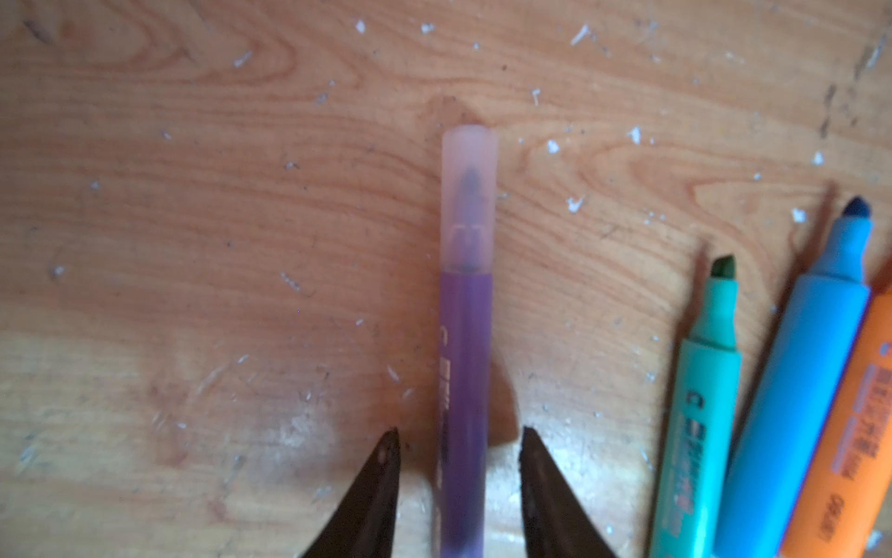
To be in line with the orange pen at pixel (x=825, y=510), the fingertips should slide 12.8 cm to the right.
Looking at the teal felt-tip pen at pixel (x=707, y=376) and the purple pen at pixel (x=466, y=485), the one closer to the robot's fingers is the purple pen.
From the hand camera's perspective, the orange pen at pixel (x=825, y=510) is offset from the gripper centerline by 3.0 cm down.
